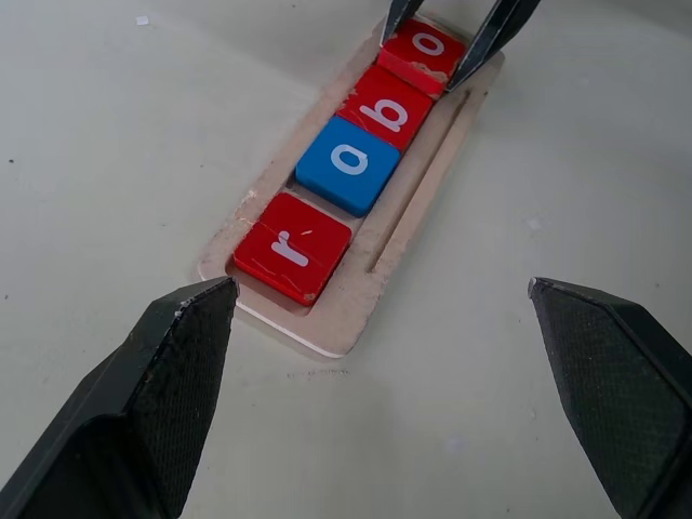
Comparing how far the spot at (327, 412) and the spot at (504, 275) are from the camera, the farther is the spot at (504, 275).
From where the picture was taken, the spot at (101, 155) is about 15.4 cm away.
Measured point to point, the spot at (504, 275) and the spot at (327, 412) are 8.5 cm apart.
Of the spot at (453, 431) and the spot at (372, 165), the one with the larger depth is the spot at (372, 165).
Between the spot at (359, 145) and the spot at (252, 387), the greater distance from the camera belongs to the spot at (359, 145).
